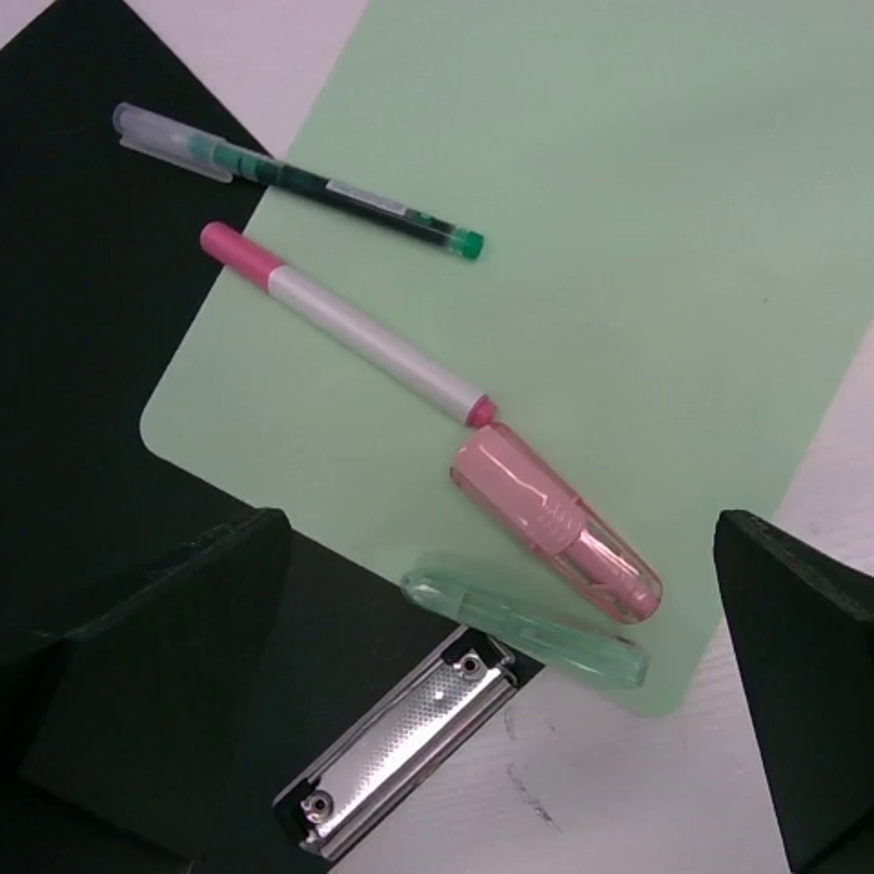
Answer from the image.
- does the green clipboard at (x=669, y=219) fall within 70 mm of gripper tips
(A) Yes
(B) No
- B
